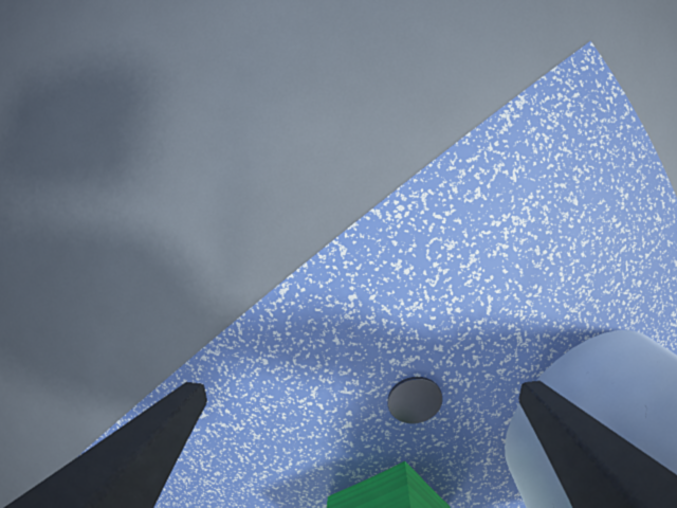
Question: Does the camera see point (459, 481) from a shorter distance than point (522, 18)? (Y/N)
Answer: N

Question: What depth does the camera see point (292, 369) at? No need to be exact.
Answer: 0.13 m

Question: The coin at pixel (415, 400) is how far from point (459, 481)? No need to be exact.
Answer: 0.05 m

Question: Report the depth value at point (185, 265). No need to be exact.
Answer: 0.12 m

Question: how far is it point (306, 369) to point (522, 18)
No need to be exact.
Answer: 0.14 m

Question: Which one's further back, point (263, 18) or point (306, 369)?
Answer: point (306, 369)

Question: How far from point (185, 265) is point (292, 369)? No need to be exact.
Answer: 0.05 m

